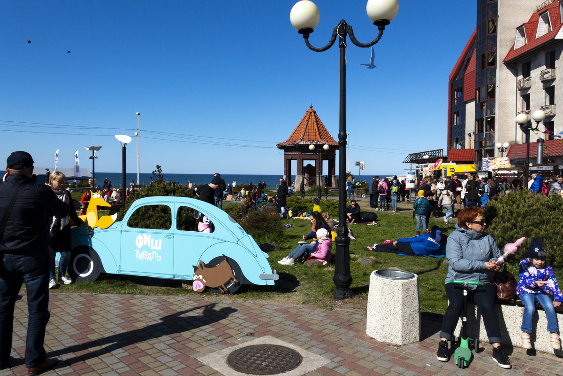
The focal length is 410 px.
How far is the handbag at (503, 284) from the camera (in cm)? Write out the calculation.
Endpoints: (504, 263), (512, 298)
Physical span ≈ 39.8 cm
Apparent span = √((512 - 504)² + (298 - 263)²) = 36 px
Depth = focal length × physical span / apparent span = 410 × 39.8 / 36 = 453.3 cm
